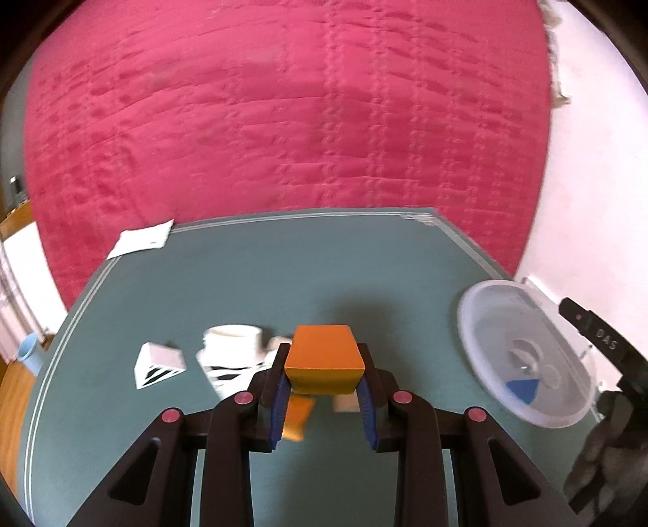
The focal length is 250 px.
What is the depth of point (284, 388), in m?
0.09
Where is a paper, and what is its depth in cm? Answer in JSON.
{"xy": [154, 236], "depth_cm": 43.4}
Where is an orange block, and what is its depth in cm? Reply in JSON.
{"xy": [325, 363], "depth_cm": 9.3}
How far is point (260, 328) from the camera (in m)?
0.27
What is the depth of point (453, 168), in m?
0.54
